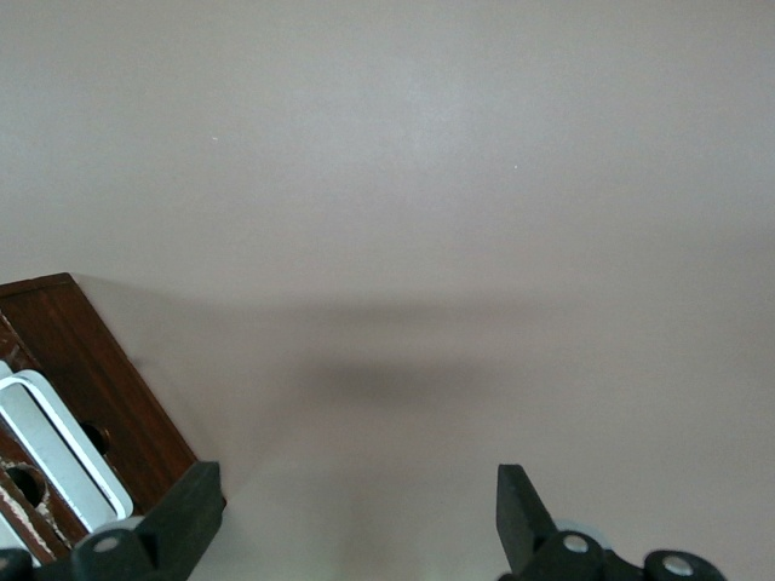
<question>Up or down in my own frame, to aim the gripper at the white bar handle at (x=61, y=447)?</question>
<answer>Down</answer>
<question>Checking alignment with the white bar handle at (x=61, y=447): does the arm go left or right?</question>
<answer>Left</answer>
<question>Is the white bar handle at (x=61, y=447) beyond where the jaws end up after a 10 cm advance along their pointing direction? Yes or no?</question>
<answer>Yes</answer>
